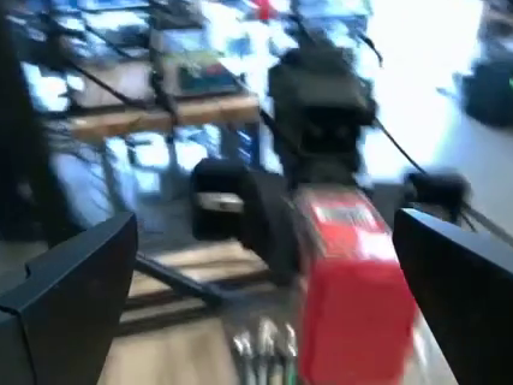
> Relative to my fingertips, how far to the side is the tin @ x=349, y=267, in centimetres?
right: 3.3
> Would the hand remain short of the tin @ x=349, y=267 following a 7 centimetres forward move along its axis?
Nope.
